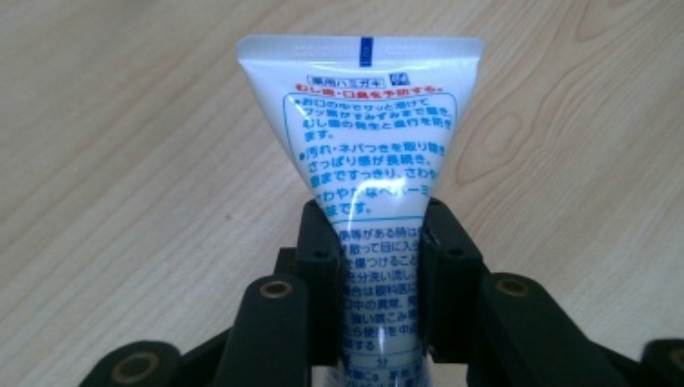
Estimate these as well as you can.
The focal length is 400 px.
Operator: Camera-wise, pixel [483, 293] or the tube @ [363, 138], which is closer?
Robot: Pixel [483, 293], by the look of it.
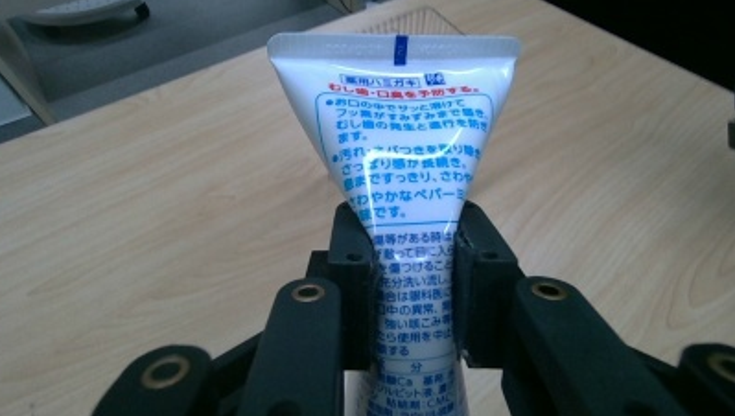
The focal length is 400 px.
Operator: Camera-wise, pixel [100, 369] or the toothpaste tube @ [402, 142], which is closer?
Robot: The toothpaste tube @ [402, 142], by the look of it.
